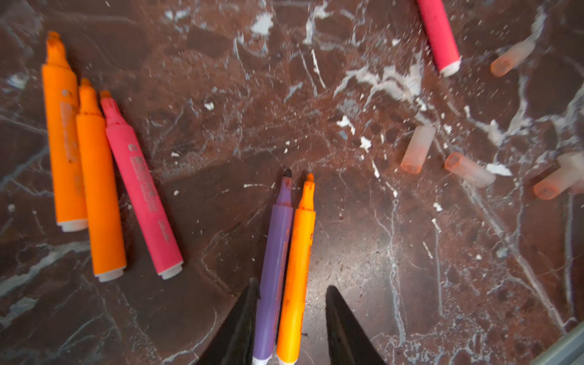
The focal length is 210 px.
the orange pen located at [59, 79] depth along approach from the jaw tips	84 millimetres
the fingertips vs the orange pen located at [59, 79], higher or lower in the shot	lower
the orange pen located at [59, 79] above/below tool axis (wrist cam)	84 millimetres up
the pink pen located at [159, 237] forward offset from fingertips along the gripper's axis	40 millimetres
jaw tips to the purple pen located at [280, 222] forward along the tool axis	55 millimetres
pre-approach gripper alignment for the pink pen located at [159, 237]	82 millimetres left; 0 millimetres up
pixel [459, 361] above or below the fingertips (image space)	below
